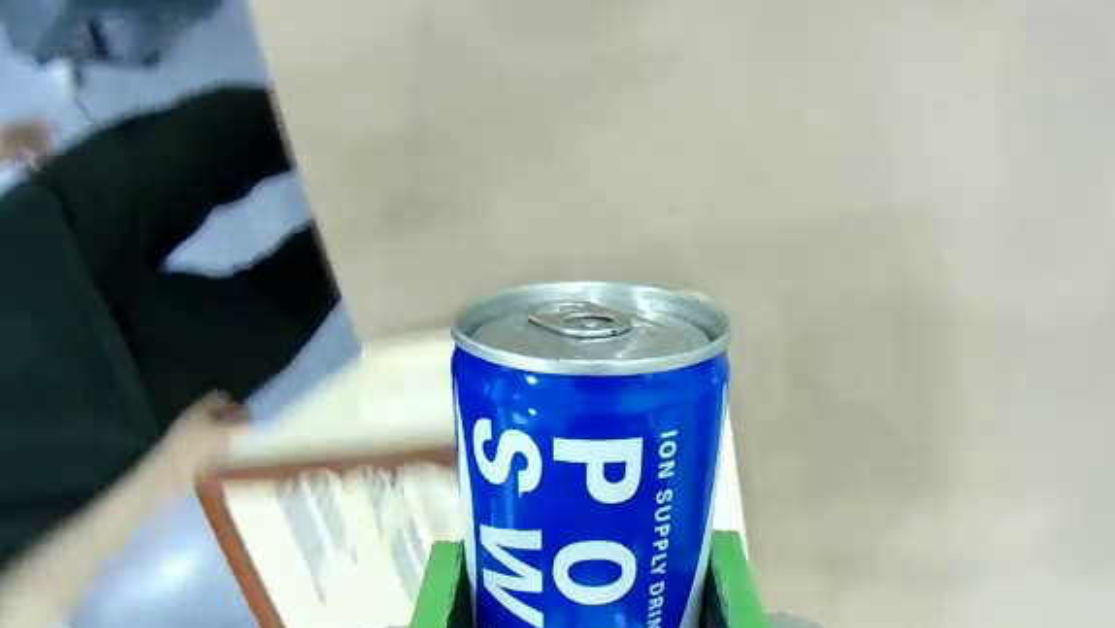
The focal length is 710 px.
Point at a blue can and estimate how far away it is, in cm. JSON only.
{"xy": [587, 383], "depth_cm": 10.5}
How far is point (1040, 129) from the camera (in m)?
0.35
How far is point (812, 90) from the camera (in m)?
0.38
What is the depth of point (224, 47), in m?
1.31
